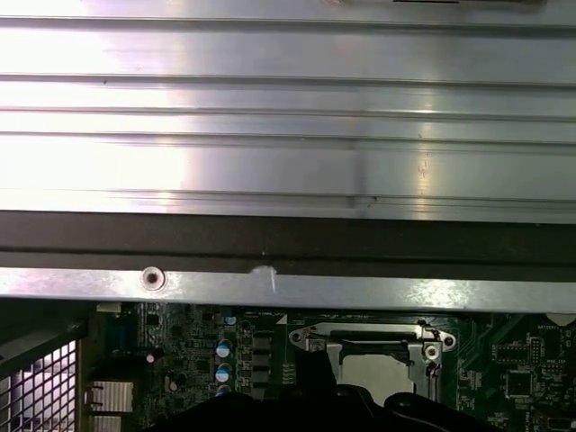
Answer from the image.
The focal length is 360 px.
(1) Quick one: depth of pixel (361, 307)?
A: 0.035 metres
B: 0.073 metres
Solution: B
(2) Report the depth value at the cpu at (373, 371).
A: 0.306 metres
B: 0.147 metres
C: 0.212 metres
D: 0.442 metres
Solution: C
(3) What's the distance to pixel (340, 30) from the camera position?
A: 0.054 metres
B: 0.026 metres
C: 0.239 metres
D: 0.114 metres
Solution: C
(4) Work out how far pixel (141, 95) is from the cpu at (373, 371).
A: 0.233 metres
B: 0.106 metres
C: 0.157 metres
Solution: A
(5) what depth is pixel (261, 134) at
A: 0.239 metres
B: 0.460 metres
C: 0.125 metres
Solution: A
